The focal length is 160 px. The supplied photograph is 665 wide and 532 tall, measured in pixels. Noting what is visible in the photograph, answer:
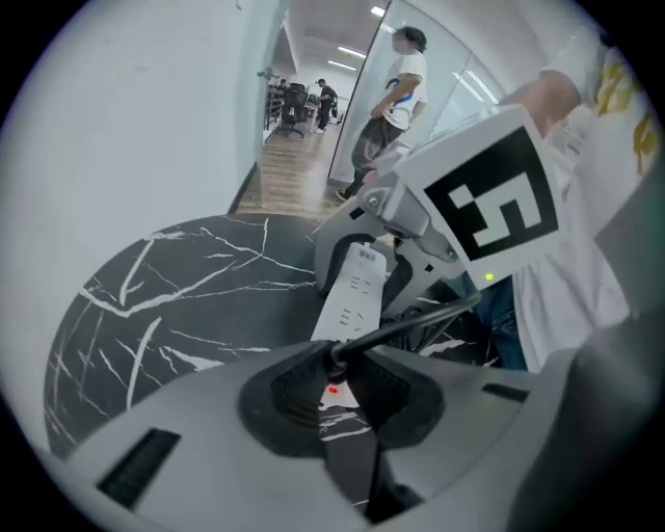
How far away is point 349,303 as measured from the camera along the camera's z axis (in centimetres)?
14.4

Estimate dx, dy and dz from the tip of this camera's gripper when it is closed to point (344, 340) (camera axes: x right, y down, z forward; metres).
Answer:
(0.001, 0.008, 0.013)

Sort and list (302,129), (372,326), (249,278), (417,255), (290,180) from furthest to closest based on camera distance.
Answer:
1. (302,129)
2. (290,180)
3. (249,278)
4. (372,326)
5. (417,255)

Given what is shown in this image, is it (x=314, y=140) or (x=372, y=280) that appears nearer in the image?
(x=372, y=280)

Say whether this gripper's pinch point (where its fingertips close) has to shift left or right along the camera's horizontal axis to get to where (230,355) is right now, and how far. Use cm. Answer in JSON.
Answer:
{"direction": "left", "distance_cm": 10.1}

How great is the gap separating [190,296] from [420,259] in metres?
0.22

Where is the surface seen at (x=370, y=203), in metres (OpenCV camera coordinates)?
(0.022, -0.038, 0.089)

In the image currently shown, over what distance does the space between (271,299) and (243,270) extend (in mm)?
50

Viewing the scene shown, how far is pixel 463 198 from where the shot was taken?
0.172ft

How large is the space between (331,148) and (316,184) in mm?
1799

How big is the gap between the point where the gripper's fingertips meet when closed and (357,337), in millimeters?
23

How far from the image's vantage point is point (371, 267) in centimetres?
17.9

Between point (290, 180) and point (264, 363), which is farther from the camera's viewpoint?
point (290, 180)

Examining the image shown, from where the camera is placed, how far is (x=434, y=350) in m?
0.17

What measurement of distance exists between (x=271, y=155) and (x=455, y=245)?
2.83 meters

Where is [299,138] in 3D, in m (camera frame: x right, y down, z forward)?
(-0.729, -2.776, 2.811)

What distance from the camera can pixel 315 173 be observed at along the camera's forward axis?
6.605ft

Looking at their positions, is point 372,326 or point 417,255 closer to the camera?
point 417,255

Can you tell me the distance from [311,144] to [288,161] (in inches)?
46.56

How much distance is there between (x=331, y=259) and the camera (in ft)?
0.45

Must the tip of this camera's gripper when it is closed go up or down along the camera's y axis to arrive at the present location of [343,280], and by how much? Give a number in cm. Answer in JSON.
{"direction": "up", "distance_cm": 3.9}

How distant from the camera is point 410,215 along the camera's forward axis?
7.1cm

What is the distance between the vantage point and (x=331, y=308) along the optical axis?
138 mm

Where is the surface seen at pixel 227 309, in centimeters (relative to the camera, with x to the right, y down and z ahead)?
(-10.7, 4.3, 13.7)

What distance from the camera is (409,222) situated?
0.07 metres

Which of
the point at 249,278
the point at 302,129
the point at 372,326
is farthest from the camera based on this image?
the point at 302,129

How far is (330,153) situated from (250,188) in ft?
6.55
